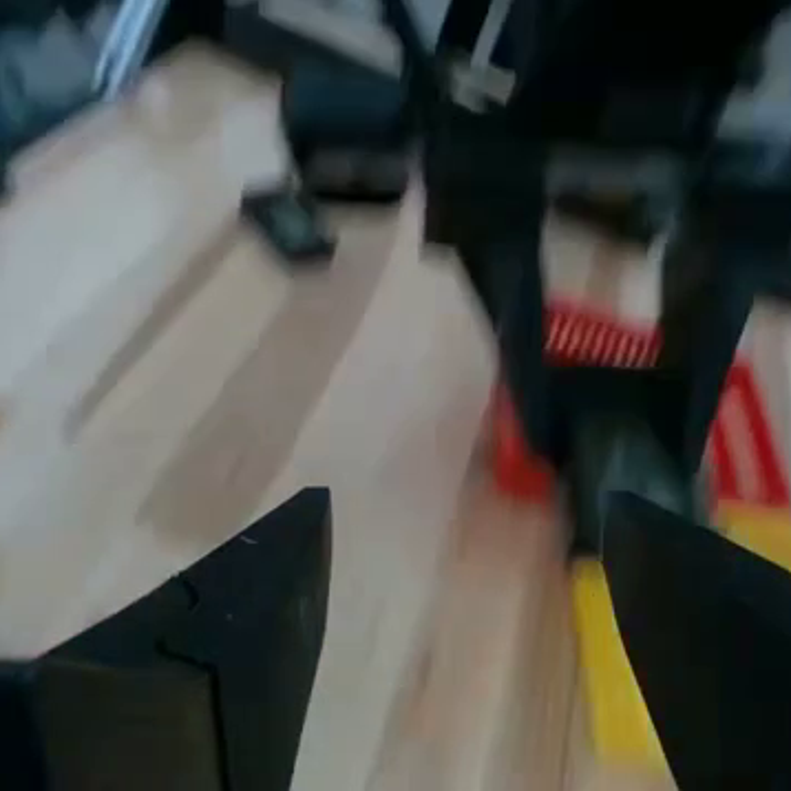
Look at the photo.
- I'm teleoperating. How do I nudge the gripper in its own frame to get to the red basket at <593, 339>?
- 10.1 centimetres to the right, 5.9 centimetres down and 30.6 centimetres forward
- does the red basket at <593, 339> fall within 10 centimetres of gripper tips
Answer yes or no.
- no
